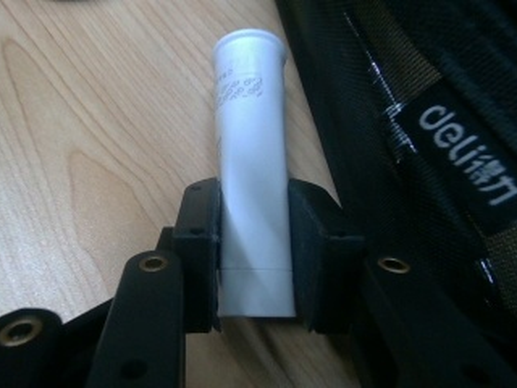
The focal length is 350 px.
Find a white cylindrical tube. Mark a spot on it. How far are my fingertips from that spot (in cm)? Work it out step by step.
Where the fingertips would meet: pixel (245, 214), depth ≈ 11.2 cm
White cylindrical tube: pixel (249, 54), depth ≈ 10.3 cm
Forward = object depth − fingertip depth = 10.3 − 11.2 = -0.9 cm
Right of the fingertips ≈ 0.1 cm
Down from the fingertips ≈ -4.8 cm
Distance = √(forward² + right² + down²) = √((-0.9)² + 0.1² + (-4.8)²) = 4.9 cm
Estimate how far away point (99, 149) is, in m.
0.123
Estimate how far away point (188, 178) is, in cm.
12.2
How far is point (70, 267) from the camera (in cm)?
10.7
